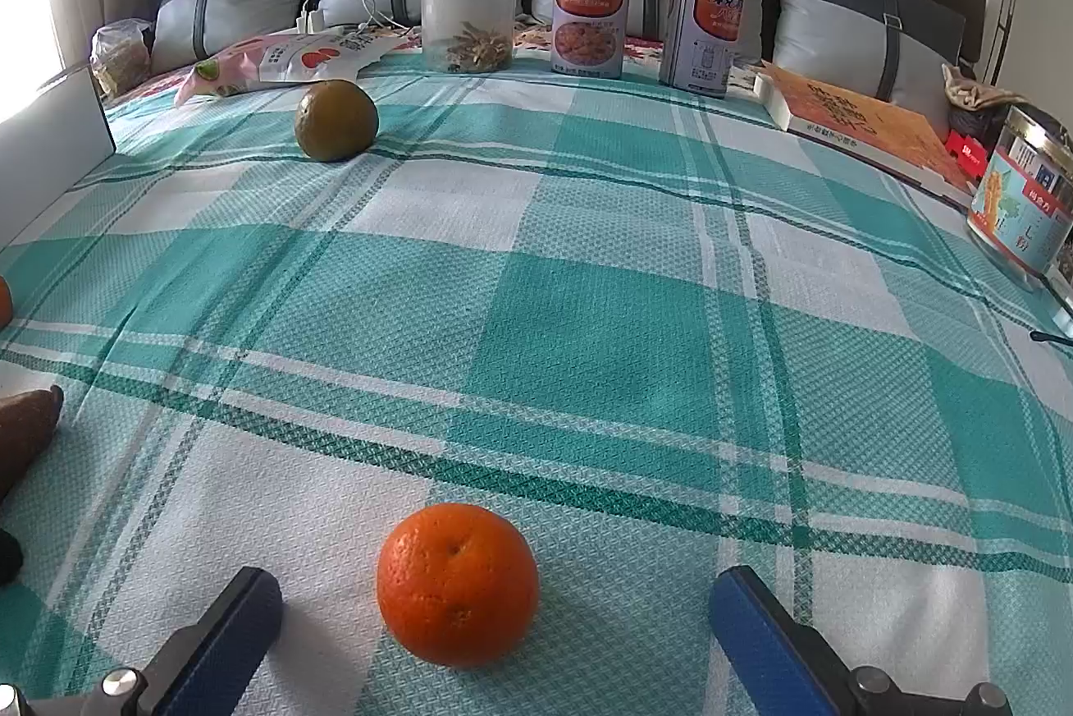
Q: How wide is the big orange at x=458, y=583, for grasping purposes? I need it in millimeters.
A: 32 mm.
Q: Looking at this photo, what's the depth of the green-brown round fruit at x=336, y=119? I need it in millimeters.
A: 224 mm.
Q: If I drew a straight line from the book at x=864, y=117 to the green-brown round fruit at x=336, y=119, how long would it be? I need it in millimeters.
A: 450 mm.
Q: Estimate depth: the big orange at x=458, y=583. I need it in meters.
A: 0.089 m.
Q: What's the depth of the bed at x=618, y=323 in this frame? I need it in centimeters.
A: 16.2 cm.
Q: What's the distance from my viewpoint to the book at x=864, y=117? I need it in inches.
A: 12.0 in.
